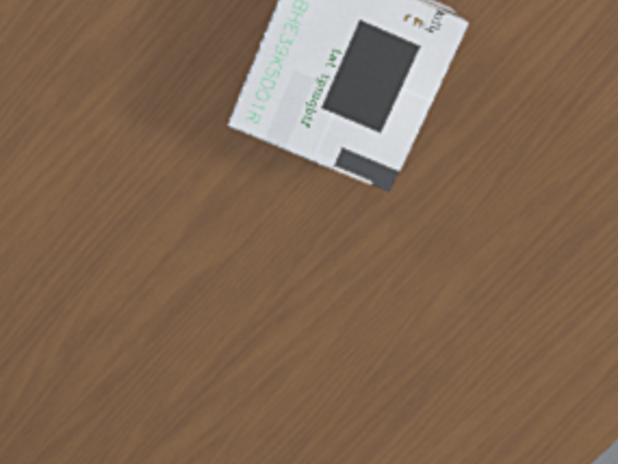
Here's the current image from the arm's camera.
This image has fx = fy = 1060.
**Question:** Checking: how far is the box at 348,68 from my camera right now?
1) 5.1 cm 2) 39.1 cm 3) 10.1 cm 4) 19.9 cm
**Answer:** 2

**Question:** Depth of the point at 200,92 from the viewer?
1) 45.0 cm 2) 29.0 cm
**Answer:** 1

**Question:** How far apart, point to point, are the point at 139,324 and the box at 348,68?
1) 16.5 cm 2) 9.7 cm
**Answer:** 1

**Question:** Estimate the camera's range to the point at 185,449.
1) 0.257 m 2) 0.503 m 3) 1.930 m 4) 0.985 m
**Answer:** 2

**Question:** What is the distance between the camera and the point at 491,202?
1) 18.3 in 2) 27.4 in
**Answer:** 1

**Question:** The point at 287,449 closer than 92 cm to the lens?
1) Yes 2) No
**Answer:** 1

